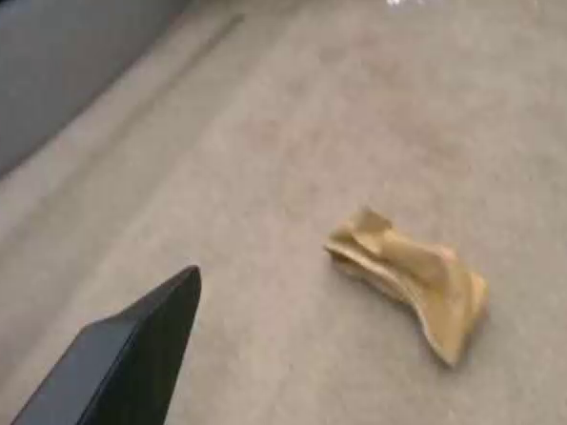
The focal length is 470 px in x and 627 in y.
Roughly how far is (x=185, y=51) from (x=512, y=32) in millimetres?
719

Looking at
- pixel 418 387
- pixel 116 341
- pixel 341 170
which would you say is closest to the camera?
pixel 116 341

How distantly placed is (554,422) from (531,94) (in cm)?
46.2

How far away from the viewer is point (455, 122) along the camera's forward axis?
0.69 m

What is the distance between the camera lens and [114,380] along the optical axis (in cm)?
9.4

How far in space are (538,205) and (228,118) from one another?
1.747ft

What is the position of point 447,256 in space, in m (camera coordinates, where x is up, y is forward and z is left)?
(-0.030, 0.408, -0.148)

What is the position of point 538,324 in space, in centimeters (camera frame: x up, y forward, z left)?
(-8.2, 42.5, -24.8)

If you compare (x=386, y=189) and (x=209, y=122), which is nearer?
(x=386, y=189)

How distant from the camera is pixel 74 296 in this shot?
24.52 inches

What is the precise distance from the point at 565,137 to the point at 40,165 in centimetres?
86.2

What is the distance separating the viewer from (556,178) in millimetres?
556

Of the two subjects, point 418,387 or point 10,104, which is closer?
point 418,387

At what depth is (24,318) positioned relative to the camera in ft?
2.03

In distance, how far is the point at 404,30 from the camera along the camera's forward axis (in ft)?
3.17

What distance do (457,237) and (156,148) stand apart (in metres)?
0.53

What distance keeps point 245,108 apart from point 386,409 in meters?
0.56

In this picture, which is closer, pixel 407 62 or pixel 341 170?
pixel 341 170

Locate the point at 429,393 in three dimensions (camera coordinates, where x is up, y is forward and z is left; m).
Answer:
(-0.123, 0.410, -0.132)

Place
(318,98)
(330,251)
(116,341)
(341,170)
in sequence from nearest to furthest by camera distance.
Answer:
1. (116,341)
2. (330,251)
3. (341,170)
4. (318,98)

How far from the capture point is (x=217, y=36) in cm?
115.8

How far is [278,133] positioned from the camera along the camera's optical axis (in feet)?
2.57

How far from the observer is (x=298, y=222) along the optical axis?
2.027 feet
